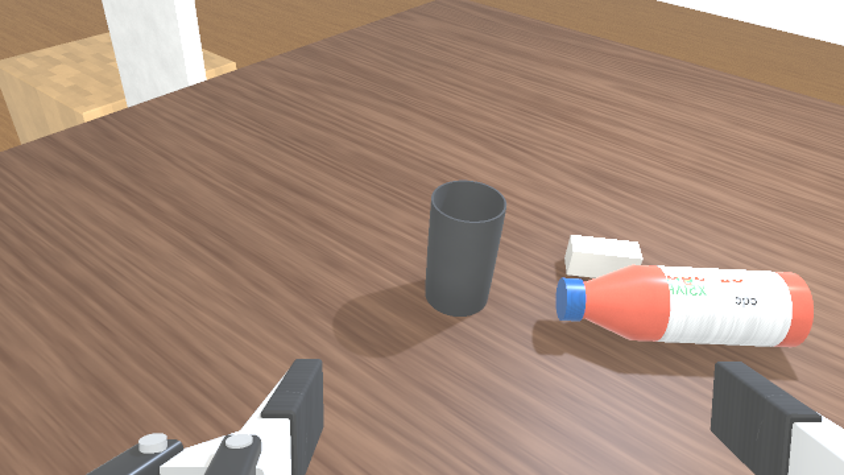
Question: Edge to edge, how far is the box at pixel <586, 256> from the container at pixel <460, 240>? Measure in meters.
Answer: 0.07m

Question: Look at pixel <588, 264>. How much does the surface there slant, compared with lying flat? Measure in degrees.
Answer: 90 degrees

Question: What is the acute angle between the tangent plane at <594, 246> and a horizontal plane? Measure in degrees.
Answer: 1 degree

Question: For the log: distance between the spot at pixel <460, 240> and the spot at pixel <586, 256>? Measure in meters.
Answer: 0.13m

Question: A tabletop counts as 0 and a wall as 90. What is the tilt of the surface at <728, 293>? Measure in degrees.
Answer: 28 degrees

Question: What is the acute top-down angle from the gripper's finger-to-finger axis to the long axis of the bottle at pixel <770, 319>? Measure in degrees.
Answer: 1 degree

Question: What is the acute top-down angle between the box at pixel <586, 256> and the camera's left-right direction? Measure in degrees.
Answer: 6 degrees

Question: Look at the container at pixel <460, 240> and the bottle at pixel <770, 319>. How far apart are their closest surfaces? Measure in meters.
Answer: 0.05m

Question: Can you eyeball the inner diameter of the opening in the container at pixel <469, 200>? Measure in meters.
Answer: 0.05m

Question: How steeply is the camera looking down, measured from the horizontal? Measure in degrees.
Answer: 37 degrees

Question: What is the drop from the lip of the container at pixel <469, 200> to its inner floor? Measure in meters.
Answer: 0.08m

